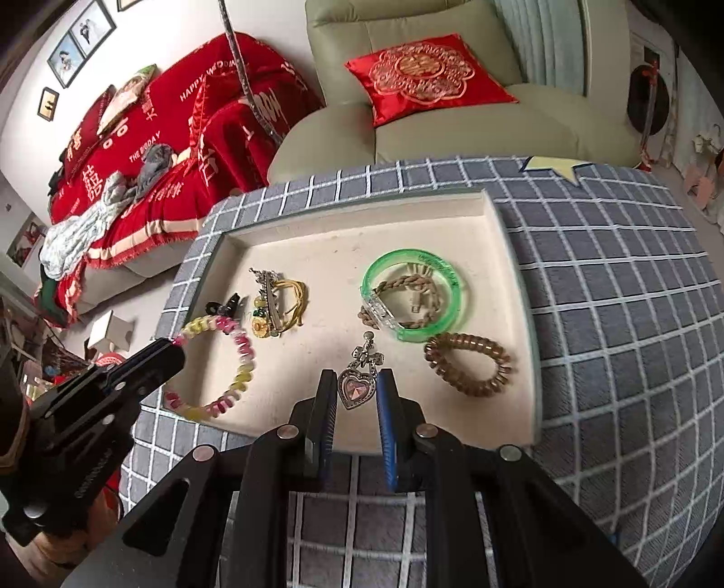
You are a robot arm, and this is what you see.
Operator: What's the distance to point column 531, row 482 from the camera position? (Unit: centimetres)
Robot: roughly 5.3 cm
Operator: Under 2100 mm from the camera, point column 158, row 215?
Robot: yes
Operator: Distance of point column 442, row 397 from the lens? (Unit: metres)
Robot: roughly 0.173 m
